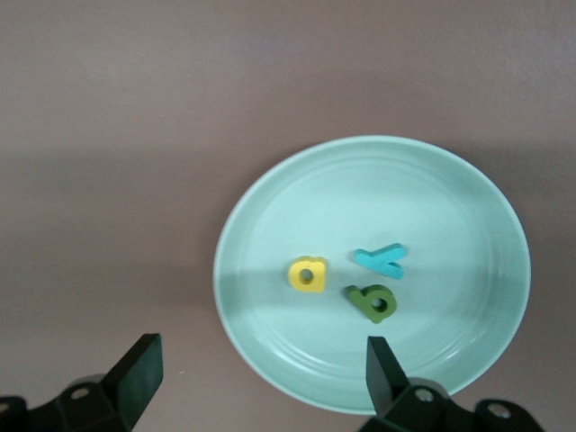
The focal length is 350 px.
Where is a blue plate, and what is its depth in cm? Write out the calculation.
Location: (345, 195)
Opposite edges: (218, 310), (524, 235)
Size in the image = sqrt((524 - 218)^2 + (310 - 235)^2) = 315 px
Actual size: about 19.7 cm
Depth = focal length * actual size / size in the image = 350 * 19.7 / 315 = 21.9 cm
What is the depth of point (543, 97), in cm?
20.4
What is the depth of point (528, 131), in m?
0.210
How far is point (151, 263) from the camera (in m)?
0.262
